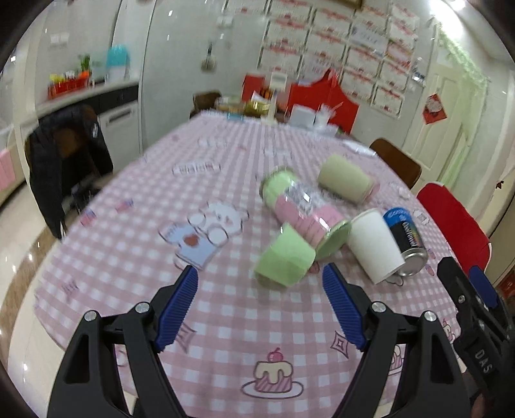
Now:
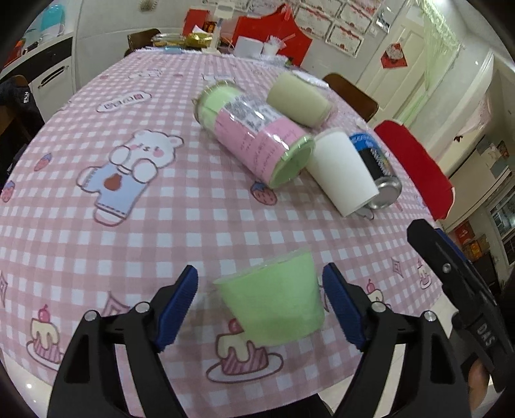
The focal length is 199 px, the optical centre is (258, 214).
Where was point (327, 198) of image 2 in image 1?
[361, 268]
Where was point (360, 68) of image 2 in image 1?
[405, 128]
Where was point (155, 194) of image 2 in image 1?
[225, 255]
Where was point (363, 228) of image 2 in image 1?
[391, 293]
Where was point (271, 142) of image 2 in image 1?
[317, 224]
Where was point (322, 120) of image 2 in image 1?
[365, 195]
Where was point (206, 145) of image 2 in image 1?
[267, 220]
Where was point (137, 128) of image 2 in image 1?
[210, 197]
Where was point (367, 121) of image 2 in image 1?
[411, 186]
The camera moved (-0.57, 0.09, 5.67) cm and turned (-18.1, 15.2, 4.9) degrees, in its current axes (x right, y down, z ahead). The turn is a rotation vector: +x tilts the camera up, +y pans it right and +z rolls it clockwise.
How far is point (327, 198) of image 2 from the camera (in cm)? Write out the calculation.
In image 1: (361, 268)
Lens distortion: too large to triangulate
Depth ≈ 23.4 cm
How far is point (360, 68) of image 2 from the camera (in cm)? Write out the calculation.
In image 1: (405, 128)
Lens distortion: too large to triangulate
Depth ≈ 105.0 cm
